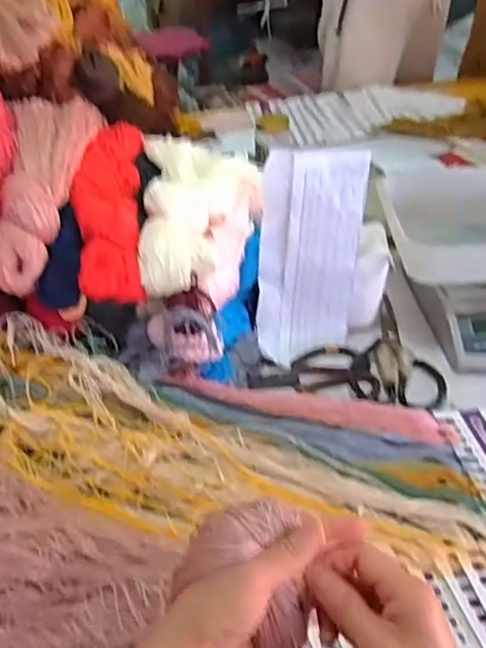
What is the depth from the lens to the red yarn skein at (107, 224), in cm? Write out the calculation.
Opposite edges: (105, 127), (108, 303)
True span across the view ≈ 22.0 cm
Span in pixels = √((108 - 105)² + (303 - 127)²) = 176 px
Focal length ≈ 590 px
Distance = focal length · true span / span in pixels = 590 · 22.0 / 176 = 73.8 cm
